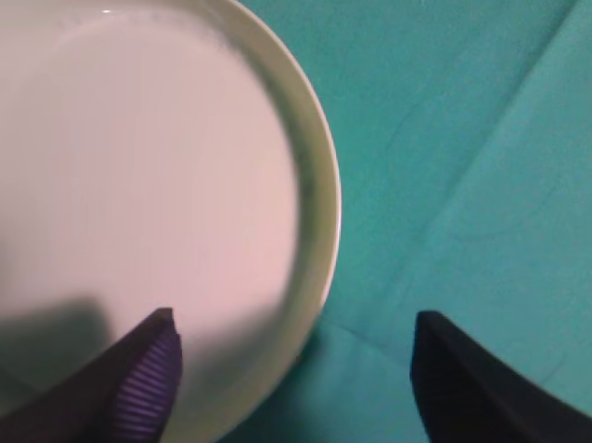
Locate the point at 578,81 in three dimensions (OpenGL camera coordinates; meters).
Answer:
(0.118, 0.059, -0.191)

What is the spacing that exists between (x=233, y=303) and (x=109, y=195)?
69 millimetres

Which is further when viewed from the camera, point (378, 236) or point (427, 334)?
point (378, 236)

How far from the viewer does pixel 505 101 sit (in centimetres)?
19.3

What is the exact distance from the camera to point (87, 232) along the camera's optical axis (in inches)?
7.57

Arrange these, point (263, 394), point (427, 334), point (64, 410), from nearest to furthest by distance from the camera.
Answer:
point (64, 410) < point (427, 334) < point (263, 394)

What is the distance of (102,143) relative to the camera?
0.194 meters

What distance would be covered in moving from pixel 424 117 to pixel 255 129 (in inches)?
2.85

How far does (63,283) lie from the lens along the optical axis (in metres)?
0.192

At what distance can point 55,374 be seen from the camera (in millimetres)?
190

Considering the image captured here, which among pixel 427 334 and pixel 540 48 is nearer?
pixel 427 334

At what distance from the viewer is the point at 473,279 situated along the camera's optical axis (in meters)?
0.189

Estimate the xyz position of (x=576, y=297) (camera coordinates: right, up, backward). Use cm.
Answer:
(11.2, -3.0, -18.5)

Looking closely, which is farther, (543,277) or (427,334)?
(543,277)

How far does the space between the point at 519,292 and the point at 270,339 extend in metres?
0.102

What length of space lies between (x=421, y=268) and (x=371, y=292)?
2.3 centimetres

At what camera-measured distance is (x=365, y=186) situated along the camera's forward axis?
0.640ft

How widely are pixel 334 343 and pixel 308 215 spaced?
0.054 m

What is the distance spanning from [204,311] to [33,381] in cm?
7.8

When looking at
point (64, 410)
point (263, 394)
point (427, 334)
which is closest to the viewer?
point (64, 410)

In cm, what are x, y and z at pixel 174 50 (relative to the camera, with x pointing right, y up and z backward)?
(-5.2, 7.3, -19.5)

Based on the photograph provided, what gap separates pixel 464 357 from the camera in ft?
0.291

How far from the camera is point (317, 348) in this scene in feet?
0.625
